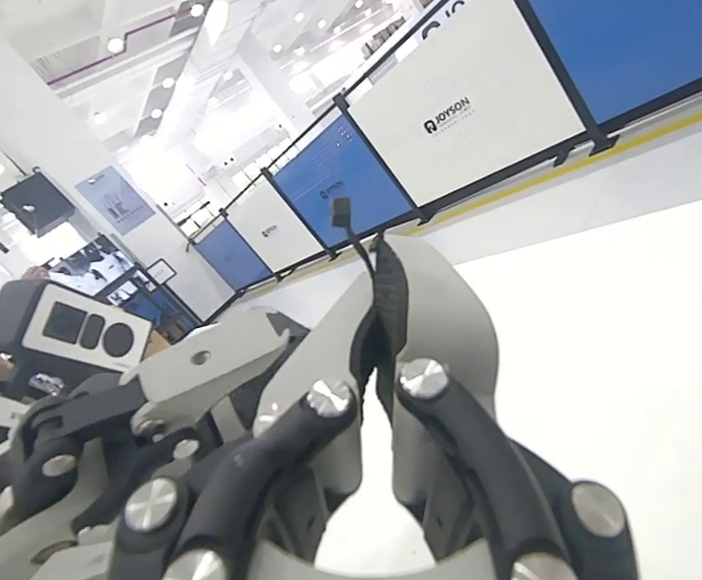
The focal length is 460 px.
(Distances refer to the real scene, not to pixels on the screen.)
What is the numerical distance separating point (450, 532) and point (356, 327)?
4.6cm

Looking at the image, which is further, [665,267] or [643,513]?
[665,267]

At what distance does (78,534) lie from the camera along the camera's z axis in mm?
162

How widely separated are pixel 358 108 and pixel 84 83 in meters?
3.391

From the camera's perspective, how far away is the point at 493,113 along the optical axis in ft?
7.944

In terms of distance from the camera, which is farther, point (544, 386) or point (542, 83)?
point (542, 83)

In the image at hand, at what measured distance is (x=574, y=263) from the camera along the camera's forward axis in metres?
0.460

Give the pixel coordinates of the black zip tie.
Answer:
(342, 212)

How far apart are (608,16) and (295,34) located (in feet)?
15.002

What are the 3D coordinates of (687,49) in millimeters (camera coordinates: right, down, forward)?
(1414, -1011, 1654)

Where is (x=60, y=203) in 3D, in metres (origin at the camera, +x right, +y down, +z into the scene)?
(-2.068, -0.645, 3.602)

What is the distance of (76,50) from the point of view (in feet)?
15.148

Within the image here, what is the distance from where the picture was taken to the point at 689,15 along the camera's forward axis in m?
1.584

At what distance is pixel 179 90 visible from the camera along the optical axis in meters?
5.570

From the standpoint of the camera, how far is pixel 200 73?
5521 millimetres

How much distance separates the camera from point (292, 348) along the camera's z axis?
0.166 m

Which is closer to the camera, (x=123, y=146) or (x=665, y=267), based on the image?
(x=665, y=267)

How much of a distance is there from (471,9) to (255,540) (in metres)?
2.627
